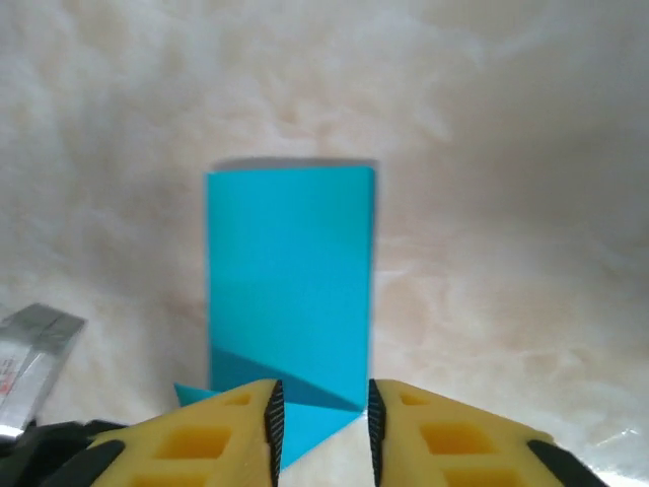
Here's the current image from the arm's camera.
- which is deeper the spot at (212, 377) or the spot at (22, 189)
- The spot at (22, 189).
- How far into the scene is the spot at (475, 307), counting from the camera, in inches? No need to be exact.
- 5 inches.
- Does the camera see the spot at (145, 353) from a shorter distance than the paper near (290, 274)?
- No.
